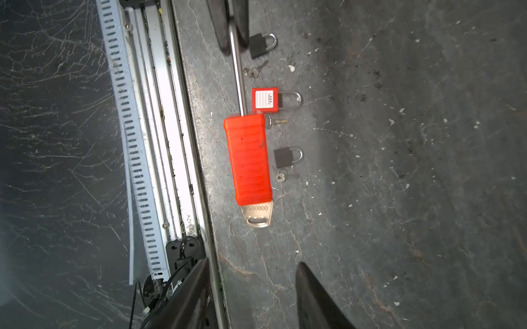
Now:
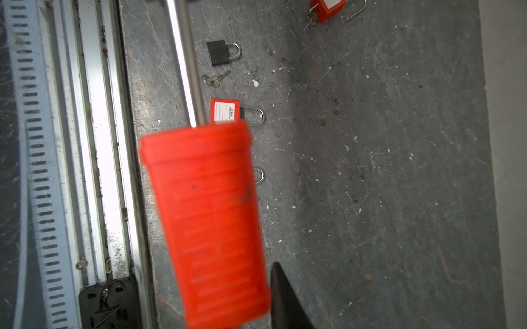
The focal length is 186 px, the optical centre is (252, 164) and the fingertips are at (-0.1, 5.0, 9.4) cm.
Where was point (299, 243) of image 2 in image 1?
[339, 216]
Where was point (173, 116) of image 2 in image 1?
[222, 108]
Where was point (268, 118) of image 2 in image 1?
[305, 100]
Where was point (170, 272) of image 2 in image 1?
[227, 235]
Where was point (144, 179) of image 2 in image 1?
[203, 162]
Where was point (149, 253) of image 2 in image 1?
[210, 220]
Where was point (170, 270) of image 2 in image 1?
[226, 233]
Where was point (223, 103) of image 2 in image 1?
[263, 91]
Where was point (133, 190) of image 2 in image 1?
[196, 170]
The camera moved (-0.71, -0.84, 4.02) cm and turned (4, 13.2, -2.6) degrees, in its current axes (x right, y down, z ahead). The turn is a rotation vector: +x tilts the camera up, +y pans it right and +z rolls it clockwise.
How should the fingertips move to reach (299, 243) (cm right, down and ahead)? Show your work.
Same point in image 1: (339, 216)
Lens distortion: small, but non-square pixels can throw off triangulation
Depth ≈ 32.5 cm
Right of the camera ≈ 8.2 cm
Down from the camera ≈ 12.9 cm
Offset = (right, down, depth) - fingertips = (8.2, 12.9, 32.5) - (-0.1, 5.0, 9.4) = (8.3, 7.9, 23.1) cm
Between the fingers? no
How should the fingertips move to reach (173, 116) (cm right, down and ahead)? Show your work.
Same point in image 1: (222, 108)
Lens distortion: small
With the camera's turn undone = (222, 108) rotated by (-4, -13.2, 2.6) degrees = (179, 116)
Disparity in x = 179 - 173 = 6 px, too small to triangulate
Depth ≈ 28.7 cm
Right of the camera ≈ -12.2 cm
Down from the camera ≈ -6.9 cm
Offset = (right, down, depth) - fingertips = (-12.2, -6.9, 28.7) - (-0.1, 5.0, 9.4) = (-12.1, -11.9, 19.3) cm
Between the fingers? no
